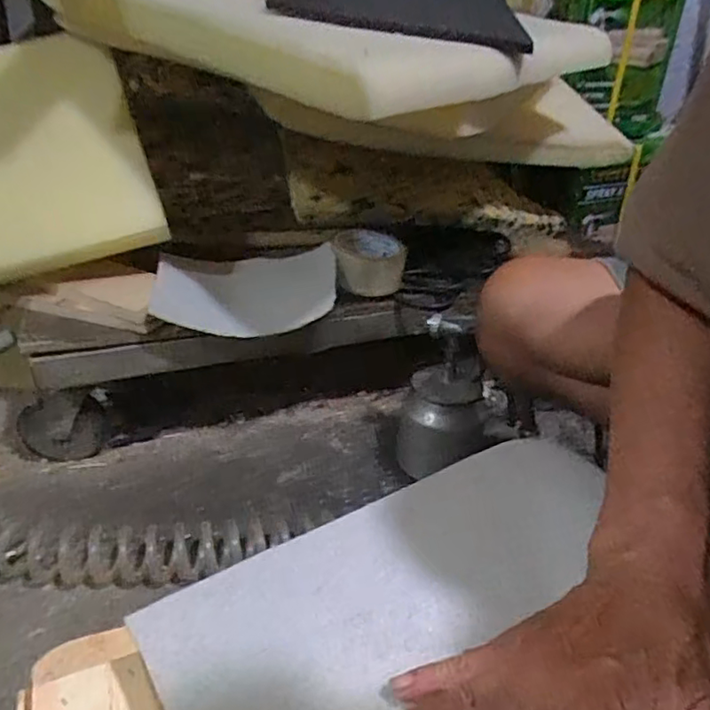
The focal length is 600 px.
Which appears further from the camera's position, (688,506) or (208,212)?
(208,212)

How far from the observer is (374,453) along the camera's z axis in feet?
2.59

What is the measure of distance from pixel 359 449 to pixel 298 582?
437 millimetres

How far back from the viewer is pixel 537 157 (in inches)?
33.07

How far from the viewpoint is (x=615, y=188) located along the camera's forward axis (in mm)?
1111

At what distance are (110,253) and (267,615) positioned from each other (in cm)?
49.0

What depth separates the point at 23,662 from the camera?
52.7 cm

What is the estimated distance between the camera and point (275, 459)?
30.21 inches

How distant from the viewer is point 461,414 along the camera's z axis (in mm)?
702

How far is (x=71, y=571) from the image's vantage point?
601mm

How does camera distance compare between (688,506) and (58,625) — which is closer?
(688,506)

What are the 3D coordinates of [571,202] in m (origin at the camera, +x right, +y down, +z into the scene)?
(0.384, -0.271, 1.089)

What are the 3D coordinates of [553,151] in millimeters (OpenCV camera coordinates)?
(274, -281, 845)

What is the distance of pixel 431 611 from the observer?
350mm

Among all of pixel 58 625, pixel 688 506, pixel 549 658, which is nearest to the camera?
pixel 549 658

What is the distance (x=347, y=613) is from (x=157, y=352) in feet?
1.39

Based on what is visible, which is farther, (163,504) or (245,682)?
(163,504)

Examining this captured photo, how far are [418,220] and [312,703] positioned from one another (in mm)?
638

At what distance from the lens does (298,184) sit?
76.2 centimetres

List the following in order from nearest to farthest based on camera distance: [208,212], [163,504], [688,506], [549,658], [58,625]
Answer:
[549,658]
[688,506]
[58,625]
[163,504]
[208,212]

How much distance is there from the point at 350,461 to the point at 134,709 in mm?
454

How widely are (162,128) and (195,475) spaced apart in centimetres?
46.3

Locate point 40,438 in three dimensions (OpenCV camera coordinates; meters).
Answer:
(-0.377, 0.101, 0.715)
